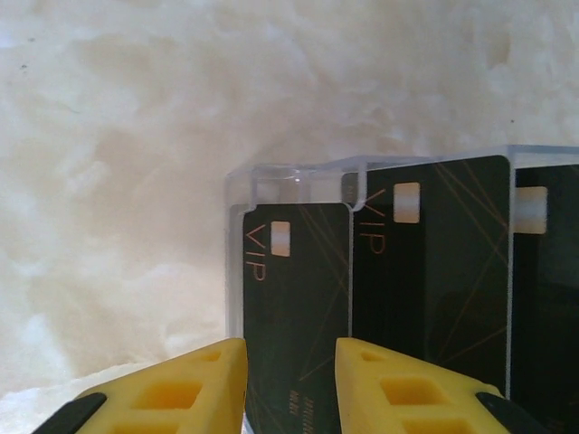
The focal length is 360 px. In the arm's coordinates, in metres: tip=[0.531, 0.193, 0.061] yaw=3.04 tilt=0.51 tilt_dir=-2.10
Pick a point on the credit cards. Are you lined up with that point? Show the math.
Credit cards: pixel (431, 290)
Going straight down, the gripper lands at: (279, 336)
Gap right in the image ≈ 0.033 m
Gap up in the image ≈ 0.017 m
Image right, in the arm's axes = (cos(yaw), sin(yaw)) = (cos(3.04), sin(3.04)) = (-0.995, 0.101)
Image up, in the arm's axes = (-sin(yaw), cos(yaw)) = (-0.101, -0.995)
Move = gap right · image right + gap up · image up = 0.033 · (-0.995, 0.101) + 0.017 · (-0.101, -0.995) = (-0.035, -0.014) m
Goal = tip + move = (0.531, 0.193) + (-0.035, -0.014) = (0.496, 0.179) m
Distance to move = √((-0.035)² + (-0.014)²) = 0.038 m
Lined up (within 0.02 m)? 0.038 ≥ 0.02, so no
